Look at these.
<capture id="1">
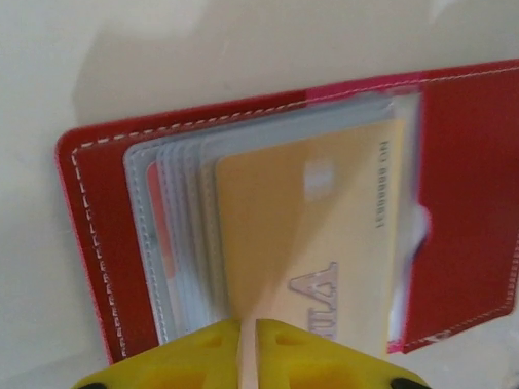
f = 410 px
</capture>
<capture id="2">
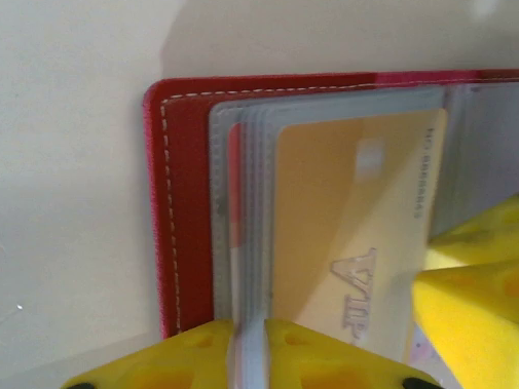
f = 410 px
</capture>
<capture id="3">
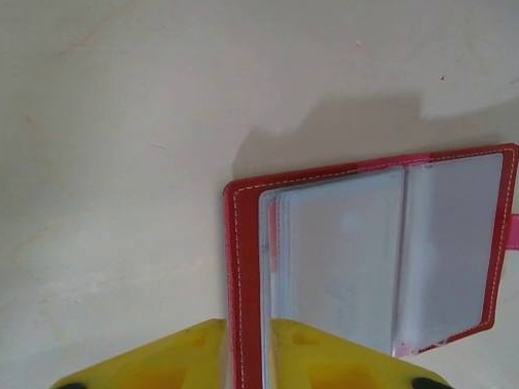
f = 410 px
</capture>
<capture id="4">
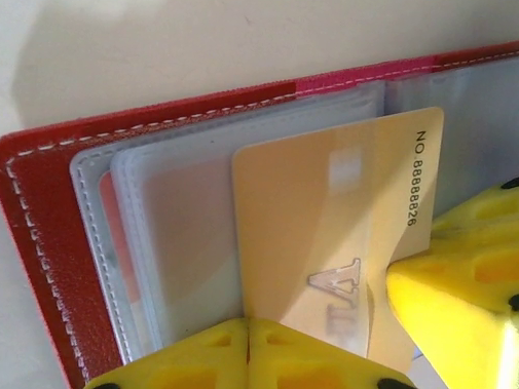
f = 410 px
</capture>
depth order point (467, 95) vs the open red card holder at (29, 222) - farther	point (467, 95)
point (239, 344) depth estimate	7.7 cm
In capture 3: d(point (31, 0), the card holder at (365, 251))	14.0 cm
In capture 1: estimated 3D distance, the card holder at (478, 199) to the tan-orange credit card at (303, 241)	8.5 cm
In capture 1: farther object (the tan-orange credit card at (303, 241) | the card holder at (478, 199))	the card holder
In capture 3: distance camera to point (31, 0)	10.1 cm
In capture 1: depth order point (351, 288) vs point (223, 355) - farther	point (351, 288)
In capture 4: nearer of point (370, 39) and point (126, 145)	point (126, 145)
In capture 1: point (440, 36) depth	12.3 cm
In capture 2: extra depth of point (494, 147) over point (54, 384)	4.5 cm
